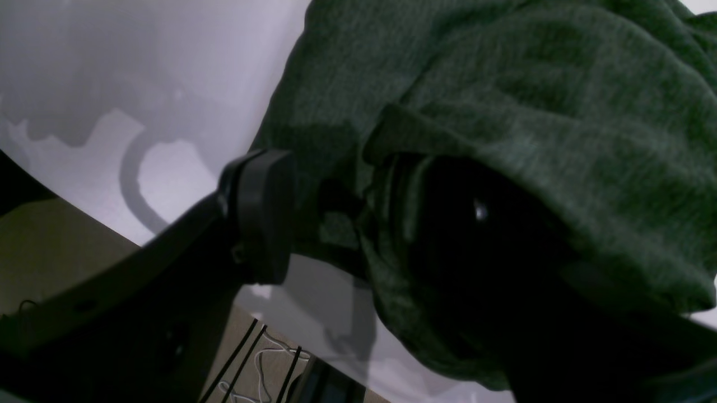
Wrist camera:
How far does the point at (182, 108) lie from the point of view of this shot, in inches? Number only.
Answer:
7.2
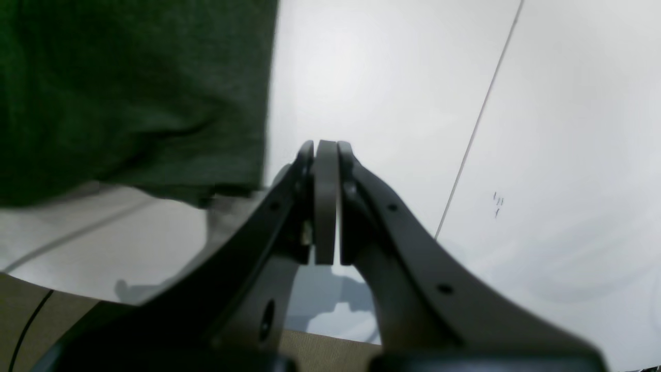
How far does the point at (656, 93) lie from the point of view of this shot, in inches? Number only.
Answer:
7.6
